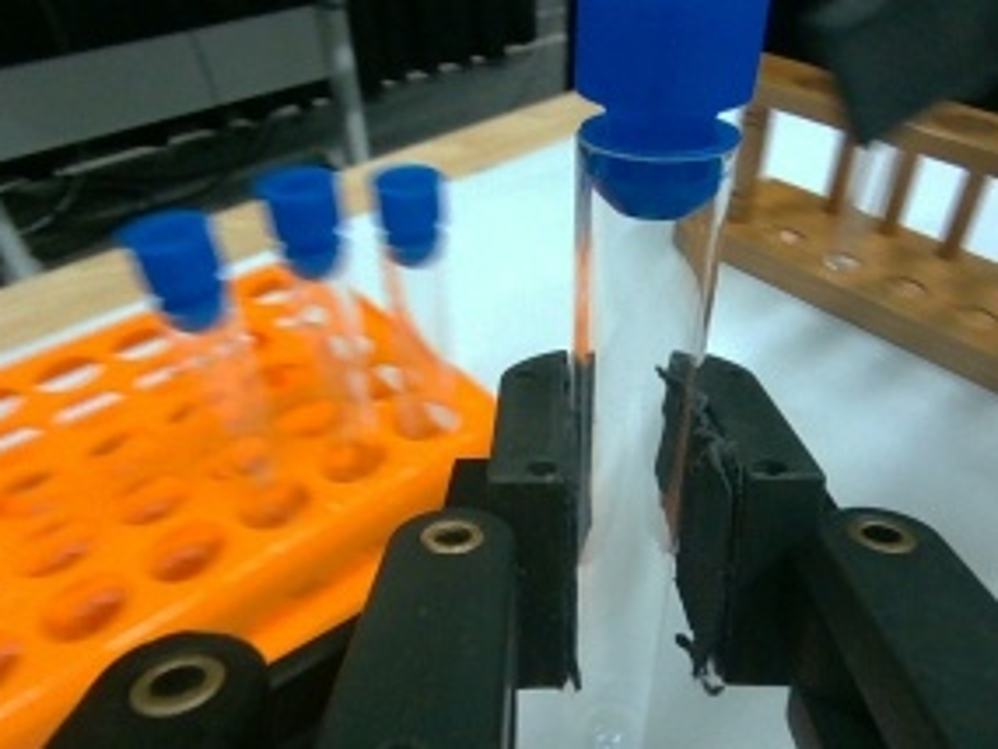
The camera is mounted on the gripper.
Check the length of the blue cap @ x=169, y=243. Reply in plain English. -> End to end, the blue cap @ x=169, y=243 spans about 2 centimetres.
